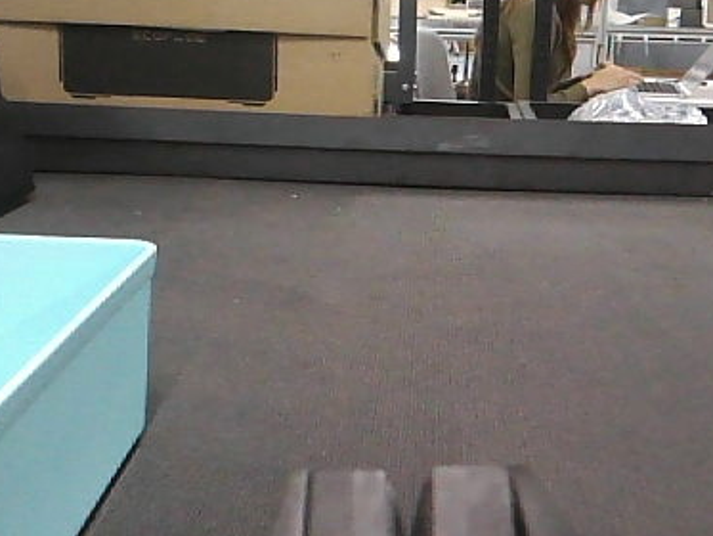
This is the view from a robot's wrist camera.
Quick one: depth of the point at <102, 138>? 113.7 centimetres
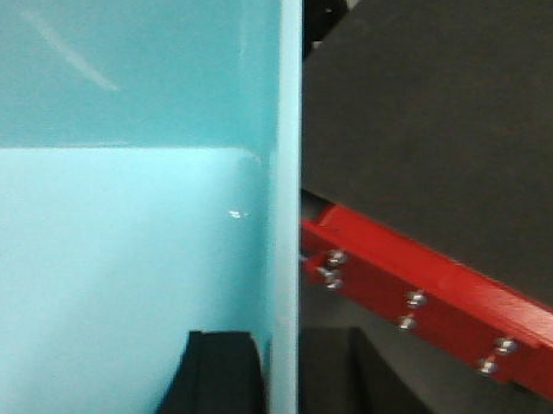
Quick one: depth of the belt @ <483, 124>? 62.9 centimetres
